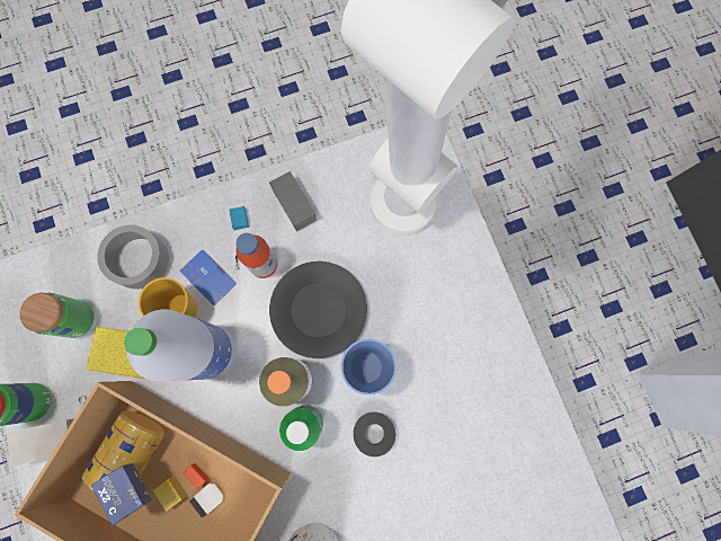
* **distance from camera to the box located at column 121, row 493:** 72.8 cm
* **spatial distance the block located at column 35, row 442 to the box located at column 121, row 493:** 19.0 cm
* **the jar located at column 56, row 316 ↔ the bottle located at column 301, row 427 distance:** 39.4 cm
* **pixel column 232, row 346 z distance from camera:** 86.3 cm
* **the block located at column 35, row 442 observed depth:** 81.1 cm
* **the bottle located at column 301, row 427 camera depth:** 74.5 cm
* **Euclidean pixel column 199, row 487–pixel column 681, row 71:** 217.7 cm
